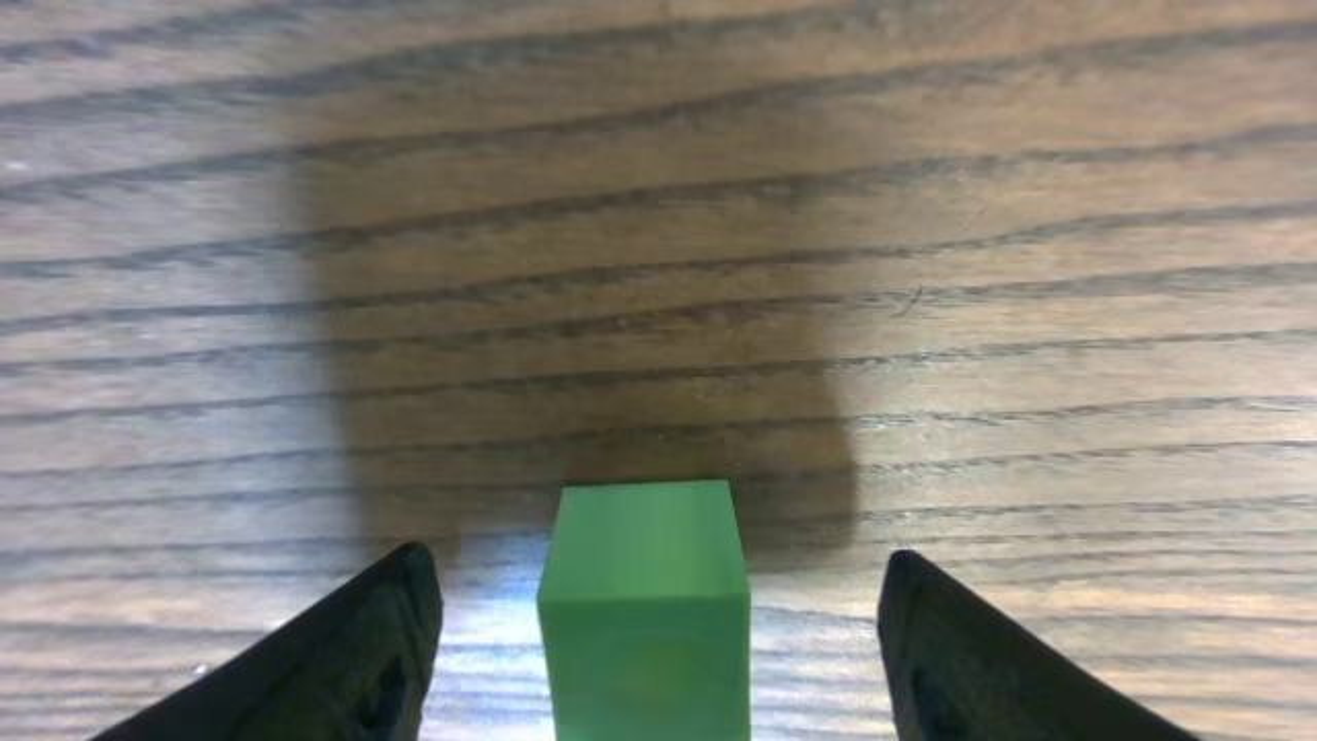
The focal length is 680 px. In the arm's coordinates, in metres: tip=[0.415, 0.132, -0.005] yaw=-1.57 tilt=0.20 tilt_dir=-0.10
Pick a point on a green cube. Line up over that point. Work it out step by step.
Green cube: at (643, 581)
Going straight down, the gripper lands at: (657, 584)
Offset right in the picture ≈ -0.002 m
Offset up in the picture ≈ 0.010 m
Picture right, in the arm's axes = (cos(yaw), sin(yaw)) = (cos(-1.57), sin(-1.57)) = (0.001, -1.000)
Picture up, in the arm's axes = (-sin(yaw), cos(yaw)) = (1.000, 0.001)
Move = offset right · picture right + offset up · picture up = -0.002 · (0.001, -1.000) + 0.010 · (1.000, 0.001) = (0.010, 0.002) m
New position = tip + move = (0.415, 0.132) + (0.010, 0.002) = (0.425, 0.134) m
Distance to move = √(0.010² + 0.002²) = 0.010 m
Lined up to begin with (within 0.02 m)? 0.010 < 0.02, so yes
